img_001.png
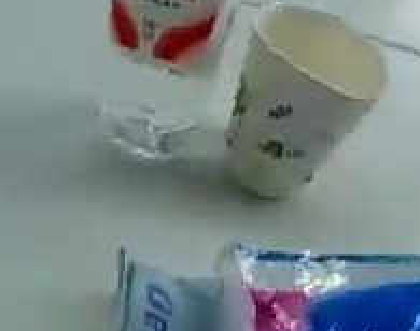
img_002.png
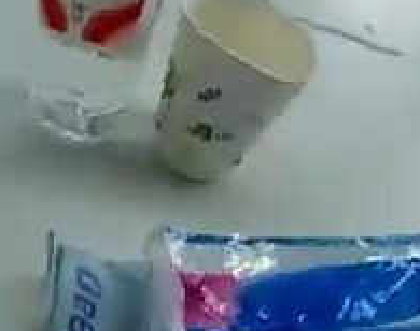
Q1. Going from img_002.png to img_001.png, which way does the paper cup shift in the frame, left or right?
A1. right

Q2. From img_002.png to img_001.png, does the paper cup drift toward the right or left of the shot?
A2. right

